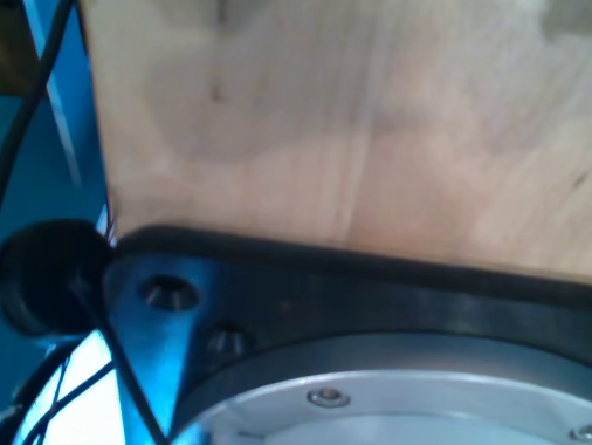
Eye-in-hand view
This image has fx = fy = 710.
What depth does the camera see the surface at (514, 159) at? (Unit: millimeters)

Roughly 99 mm.

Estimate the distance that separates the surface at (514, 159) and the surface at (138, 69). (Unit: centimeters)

Around 5.2 cm, point to point.

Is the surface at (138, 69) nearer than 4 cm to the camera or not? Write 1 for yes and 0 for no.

0

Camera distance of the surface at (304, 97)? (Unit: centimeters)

9.4 cm from the camera.

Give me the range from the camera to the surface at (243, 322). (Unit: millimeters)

Depth: 126 mm.

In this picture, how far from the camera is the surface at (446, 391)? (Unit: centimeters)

About 13.7 cm from the camera.

